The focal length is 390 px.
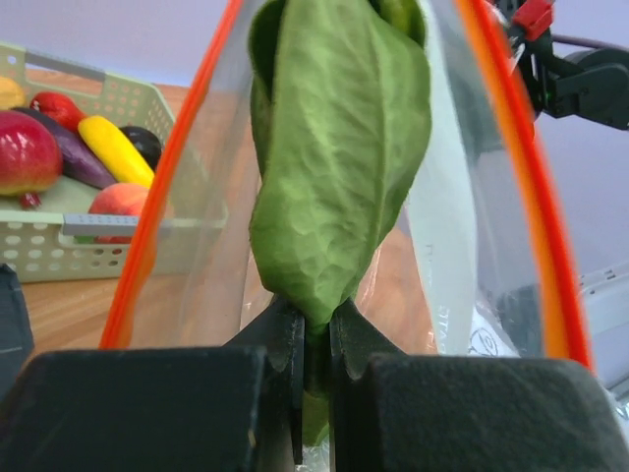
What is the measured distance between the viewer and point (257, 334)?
88 millimetres

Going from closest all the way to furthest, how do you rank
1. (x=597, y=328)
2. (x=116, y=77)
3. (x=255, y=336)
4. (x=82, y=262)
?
(x=255, y=336), (x=82, y=262), (x=597, y=328), (x=116, y=77)

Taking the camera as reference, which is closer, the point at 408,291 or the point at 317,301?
the point at 317,301

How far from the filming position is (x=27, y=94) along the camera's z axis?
0.447 metres

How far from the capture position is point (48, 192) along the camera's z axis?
1.291 ft

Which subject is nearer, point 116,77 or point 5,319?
point 5,319

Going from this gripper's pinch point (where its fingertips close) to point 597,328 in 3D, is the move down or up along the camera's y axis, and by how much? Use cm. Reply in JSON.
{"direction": "down", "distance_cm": 7.9}

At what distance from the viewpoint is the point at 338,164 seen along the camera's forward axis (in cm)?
9.7

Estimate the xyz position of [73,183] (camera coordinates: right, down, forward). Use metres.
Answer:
(-0.275, -0.062, 0.422)

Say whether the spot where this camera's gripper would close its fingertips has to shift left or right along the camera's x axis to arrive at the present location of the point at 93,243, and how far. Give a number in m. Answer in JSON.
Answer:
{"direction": "left", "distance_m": 0.184}

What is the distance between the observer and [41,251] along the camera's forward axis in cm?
29.0

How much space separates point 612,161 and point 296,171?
29.28 inches

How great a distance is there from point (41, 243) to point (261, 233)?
10.63 inches

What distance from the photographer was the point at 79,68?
1.505 ft

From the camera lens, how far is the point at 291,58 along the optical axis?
91 millimetres

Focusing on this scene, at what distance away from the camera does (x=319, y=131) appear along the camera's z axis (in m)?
0.094

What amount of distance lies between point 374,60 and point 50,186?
1.288 ft

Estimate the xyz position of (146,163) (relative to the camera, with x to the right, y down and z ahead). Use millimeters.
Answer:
(-206, -90, 453)

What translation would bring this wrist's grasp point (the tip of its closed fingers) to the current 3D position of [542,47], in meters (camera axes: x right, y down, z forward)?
(0.188, -0.180, 0.171)

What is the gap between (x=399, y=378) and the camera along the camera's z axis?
0.107 feet

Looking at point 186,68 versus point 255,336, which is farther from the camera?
point 186,68

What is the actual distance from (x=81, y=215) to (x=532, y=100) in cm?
40.1

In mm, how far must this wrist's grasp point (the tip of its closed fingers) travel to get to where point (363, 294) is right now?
403

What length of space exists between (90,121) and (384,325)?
43.2cm

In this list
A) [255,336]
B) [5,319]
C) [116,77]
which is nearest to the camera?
[255,336]

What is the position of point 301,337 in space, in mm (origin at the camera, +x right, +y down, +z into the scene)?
(-5, 23, 90)

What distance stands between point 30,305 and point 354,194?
12.66 inches
